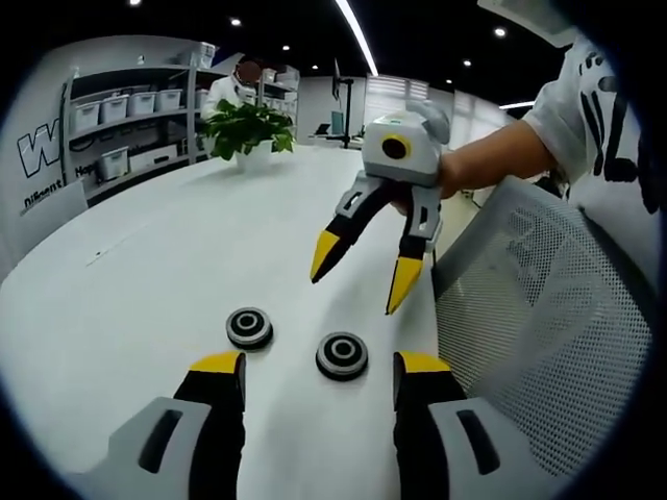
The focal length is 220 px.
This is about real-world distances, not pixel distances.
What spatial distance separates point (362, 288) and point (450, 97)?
6023mm

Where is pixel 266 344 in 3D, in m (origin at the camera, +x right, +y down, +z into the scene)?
(-0.057, 0.082, 0.184)

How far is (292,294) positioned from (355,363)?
0.12 meters

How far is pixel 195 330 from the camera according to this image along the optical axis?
18.5 centimetres

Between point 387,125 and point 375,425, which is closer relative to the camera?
point 375,425

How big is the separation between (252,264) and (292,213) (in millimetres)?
188

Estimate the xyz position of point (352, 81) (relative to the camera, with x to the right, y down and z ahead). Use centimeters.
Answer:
(22.8, -164.6, 162.4)

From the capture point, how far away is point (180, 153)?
2.02 meters

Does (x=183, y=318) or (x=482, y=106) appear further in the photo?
(x=482, y=106)

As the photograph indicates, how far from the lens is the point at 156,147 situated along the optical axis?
186.3 centimetres

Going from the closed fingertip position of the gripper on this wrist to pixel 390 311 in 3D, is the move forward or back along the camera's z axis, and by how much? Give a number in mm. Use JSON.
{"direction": "forward", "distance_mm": 51}

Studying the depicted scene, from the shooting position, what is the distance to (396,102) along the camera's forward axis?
169.53 inches

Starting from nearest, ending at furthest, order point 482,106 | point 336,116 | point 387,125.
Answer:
point 387,125 → point 336,116 → point 482,106

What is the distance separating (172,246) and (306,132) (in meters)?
5.70

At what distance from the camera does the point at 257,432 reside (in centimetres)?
11.6

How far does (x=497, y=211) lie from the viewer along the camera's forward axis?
0.740 feet

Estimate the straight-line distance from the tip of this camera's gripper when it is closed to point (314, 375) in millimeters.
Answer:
68

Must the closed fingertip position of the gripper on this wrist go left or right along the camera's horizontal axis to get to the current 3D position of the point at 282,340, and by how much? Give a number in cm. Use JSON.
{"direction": "left", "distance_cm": 4.7}

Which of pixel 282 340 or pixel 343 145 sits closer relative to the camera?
pixel 282 340

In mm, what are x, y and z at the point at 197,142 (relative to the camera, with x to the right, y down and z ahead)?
(-1564, -1336, 2041)

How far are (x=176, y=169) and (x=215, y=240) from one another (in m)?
2.65

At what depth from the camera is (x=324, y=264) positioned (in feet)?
0.66

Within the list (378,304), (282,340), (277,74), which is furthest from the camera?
(277,74)

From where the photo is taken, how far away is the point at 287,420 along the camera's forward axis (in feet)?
0.42

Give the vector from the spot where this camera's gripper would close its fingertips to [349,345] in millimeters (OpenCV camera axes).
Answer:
(14, 18, 58)

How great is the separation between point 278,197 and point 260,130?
34.7cm

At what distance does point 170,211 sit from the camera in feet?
1.43
